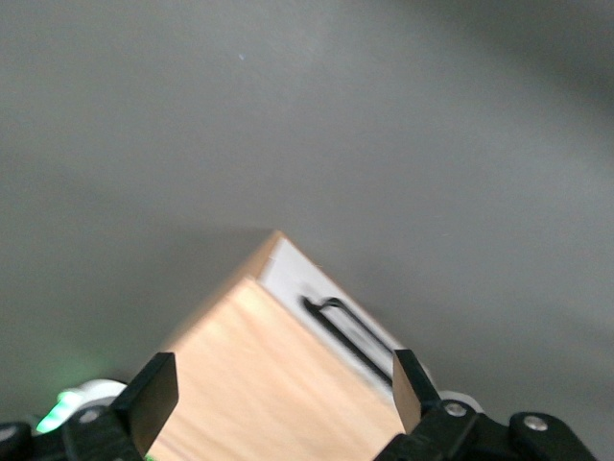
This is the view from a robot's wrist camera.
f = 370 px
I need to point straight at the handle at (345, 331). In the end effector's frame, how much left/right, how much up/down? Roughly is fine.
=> 5 cm to the right; 8 cm down
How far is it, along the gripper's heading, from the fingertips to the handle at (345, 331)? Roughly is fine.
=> 28 cm
